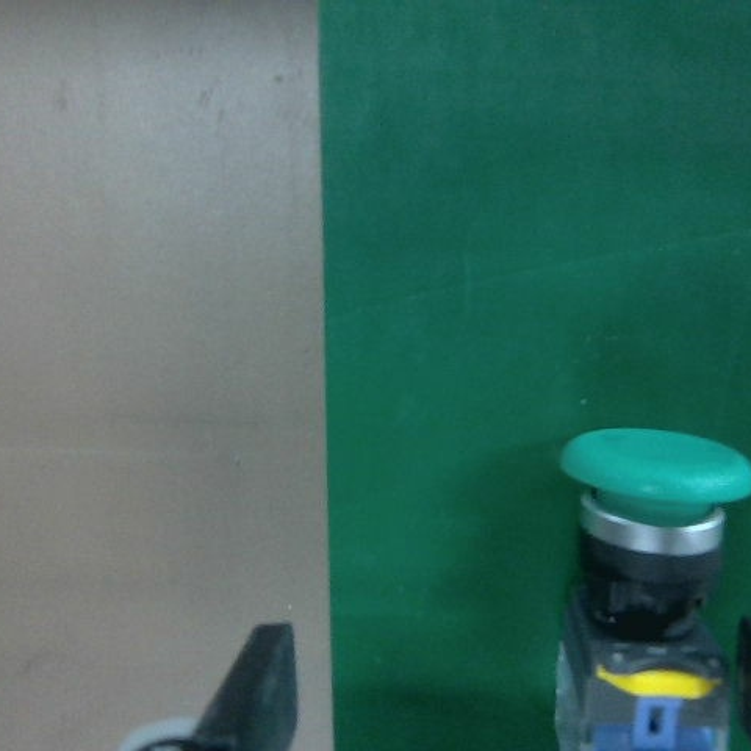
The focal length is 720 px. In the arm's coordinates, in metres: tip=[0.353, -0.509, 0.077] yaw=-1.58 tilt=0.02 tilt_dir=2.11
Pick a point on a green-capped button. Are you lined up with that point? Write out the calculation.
Green-capped button: pixel (662, 477)
Going straight down, the gripper lands at: (511, 624)
Offset right in the picture: about 0.028 m
Offset up in the picture: about 0.040 m
Picture right, in the arm's axes = (cos(yaw), sin(yaw)) = (cos(-1.58), sin(-1.58)) = (-0.009, -1.000)
Picture up, in the arm's axes = (-sin(yaw), cos(yaw)) = (1.000, -0.009)
Move = offset right * picture right + offset up * picture up = 0.028 * (-0.009, -1.000) + 0.040 * (1.000, -0.009) = (0.040, -0.028) m
Goal = tip + move = (0.353, -0.509) + (0.040, -0.028) = (0.393, -0.537) m
Distance to move = sqrt(0.040^2 + (-0.028)^2) = 0.049 m
Lined up (within 0.02 m)? 0.049 >= 0.02, so no
